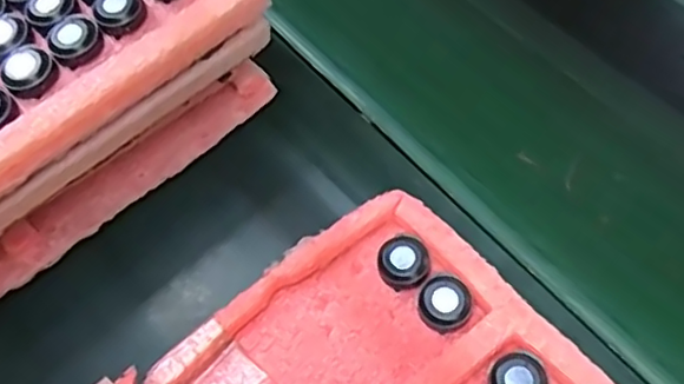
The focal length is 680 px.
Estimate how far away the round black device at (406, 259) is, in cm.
38.7
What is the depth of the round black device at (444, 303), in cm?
37.4
